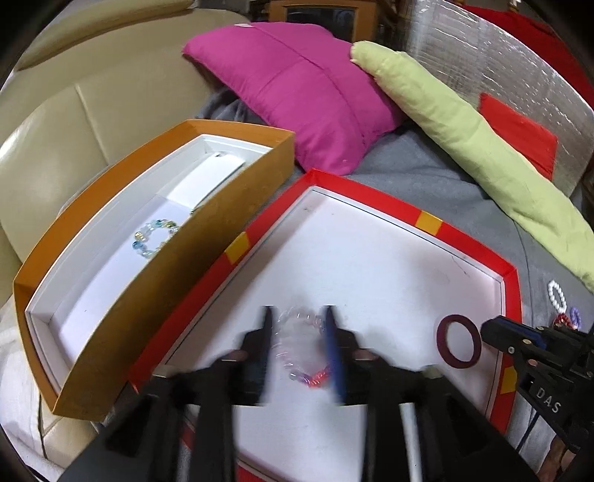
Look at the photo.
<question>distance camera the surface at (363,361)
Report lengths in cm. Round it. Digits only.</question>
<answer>8</answer>
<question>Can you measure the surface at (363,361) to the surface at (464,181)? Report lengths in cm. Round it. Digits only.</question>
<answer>41</answer>
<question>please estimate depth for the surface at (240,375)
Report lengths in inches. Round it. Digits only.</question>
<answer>3</answer>
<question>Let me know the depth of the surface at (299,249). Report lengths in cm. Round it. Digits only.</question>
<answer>21</answer>
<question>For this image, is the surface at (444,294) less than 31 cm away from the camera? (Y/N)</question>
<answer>Y</answer>
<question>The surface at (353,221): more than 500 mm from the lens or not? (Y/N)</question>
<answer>N</answer>
